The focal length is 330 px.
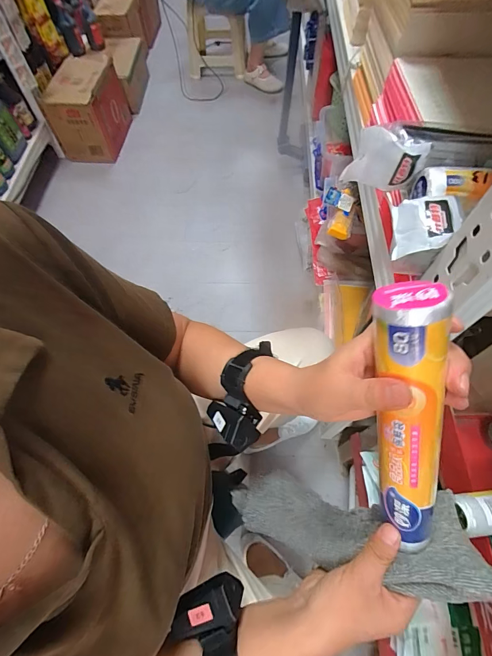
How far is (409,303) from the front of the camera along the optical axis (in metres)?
0.20

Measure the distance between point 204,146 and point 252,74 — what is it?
0.47 metres

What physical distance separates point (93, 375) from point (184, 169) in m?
1.57

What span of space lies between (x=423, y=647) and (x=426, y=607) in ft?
0.19

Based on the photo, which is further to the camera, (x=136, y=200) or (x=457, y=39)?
(x=136, y=200)

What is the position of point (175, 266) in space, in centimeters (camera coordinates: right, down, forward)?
(-30.0, -26.1, 140.8)

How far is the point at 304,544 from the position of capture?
13.12 inches

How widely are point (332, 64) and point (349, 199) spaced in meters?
0.73

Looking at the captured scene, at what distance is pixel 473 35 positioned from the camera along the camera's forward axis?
1.606 ft

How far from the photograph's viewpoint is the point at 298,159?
1472 mm

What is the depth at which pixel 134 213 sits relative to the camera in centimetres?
147.2

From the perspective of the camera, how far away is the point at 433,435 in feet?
0.80

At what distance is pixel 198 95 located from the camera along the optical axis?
1.86 metres

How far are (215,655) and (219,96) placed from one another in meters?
2.05

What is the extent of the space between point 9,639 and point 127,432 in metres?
0.12

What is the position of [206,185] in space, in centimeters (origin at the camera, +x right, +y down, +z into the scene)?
(-18.1, -65.8, 153.6)

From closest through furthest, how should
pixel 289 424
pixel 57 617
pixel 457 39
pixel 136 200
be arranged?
pixel 57 617, pixel 457 39, pixel 289 424, pixel 136 200

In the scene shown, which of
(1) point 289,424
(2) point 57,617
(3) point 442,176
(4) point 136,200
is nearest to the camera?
(2) point 57,617

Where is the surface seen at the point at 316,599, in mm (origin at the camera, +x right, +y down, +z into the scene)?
(61, 237, 291)

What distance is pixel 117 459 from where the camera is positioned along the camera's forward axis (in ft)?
0.80

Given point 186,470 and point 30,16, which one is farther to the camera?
point 30,16

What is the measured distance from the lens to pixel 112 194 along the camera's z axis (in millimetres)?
1483
